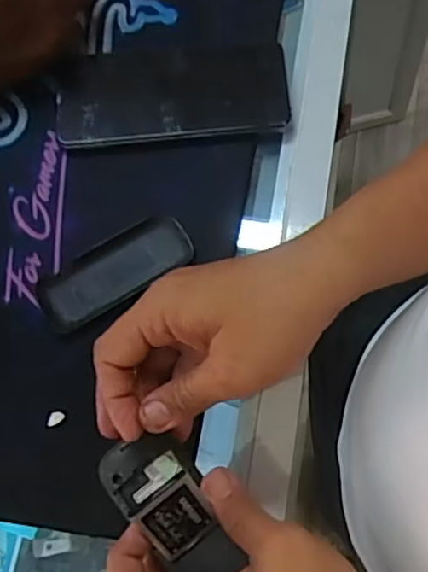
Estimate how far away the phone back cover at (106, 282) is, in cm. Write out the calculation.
Opposite edges: (44, 312), (184, 228)
Physical size parallel to the image plane ≈ 11.1 cm
Apparent size = √((184 − 44)² + (312 − 228)²) = 163 px
Focal length ≈ 630 px
Depth = focal length × physical size ÷ apparent size = 630 × 11.1 ÷ 163 = 42.9 cm
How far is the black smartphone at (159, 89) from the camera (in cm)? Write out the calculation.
Opposite edges: (57, 103), (287, 84)
Physical size parallel to the image plane ≈ 17.4 cm
Apparent size = √((287 − 57)² + (103 − 84)²) = 231 px
Depth = focal length × physical size ÷ apparent size = 630 × 17.4 ÷ 231 = 47.5 cm
